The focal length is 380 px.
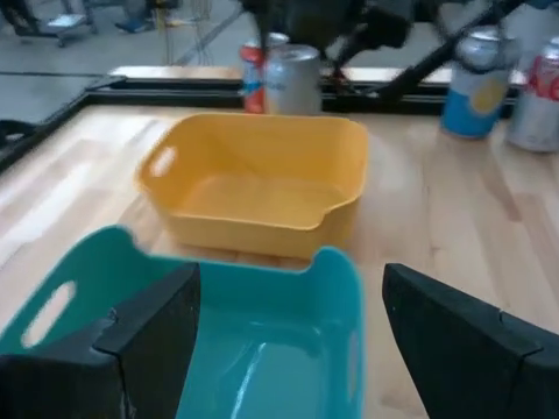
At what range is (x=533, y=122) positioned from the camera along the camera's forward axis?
0.445m

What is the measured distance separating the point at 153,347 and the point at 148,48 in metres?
3.981

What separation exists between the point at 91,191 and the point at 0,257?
121mm

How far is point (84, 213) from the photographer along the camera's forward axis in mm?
417

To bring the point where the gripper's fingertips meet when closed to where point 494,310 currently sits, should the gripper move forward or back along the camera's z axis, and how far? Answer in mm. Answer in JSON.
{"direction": "back", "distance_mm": 32}

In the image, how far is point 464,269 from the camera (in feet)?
1.101

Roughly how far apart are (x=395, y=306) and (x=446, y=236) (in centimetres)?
29.6

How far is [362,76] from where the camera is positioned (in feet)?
2.156

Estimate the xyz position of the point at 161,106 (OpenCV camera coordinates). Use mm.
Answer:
(-198, -172, 622)

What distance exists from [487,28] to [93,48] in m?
4.095

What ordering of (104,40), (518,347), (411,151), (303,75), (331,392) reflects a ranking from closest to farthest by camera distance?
(518,347)
(331,392)
(303,75)
(411,151)
(104,40)

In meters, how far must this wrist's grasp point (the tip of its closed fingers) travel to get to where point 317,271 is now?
0.158

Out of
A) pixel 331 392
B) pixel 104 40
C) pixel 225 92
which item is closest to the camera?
pixel 331 392

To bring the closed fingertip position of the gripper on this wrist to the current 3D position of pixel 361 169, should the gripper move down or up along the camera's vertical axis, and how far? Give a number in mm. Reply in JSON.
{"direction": "up", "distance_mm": 57}

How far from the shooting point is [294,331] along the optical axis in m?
0.289

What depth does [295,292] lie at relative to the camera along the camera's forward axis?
11.00 inches

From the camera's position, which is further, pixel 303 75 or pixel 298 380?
pixel 303 75

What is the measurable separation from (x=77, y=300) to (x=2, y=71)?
13.471 ft

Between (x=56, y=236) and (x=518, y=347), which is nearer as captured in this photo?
(x=518, y=347)

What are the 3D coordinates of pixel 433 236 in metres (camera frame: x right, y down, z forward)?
(0.147, 0.026, 0.367)

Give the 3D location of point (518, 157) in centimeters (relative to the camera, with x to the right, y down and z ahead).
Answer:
(28.4, -6.2, 46.2)

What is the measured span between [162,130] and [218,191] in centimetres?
19.0

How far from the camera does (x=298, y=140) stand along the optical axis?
406mm

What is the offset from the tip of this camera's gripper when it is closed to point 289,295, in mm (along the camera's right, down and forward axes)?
(3, 44, 172)

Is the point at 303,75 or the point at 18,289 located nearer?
the point at 18,289

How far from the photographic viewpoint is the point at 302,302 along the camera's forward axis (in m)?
0.283

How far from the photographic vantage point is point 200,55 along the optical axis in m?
3.202
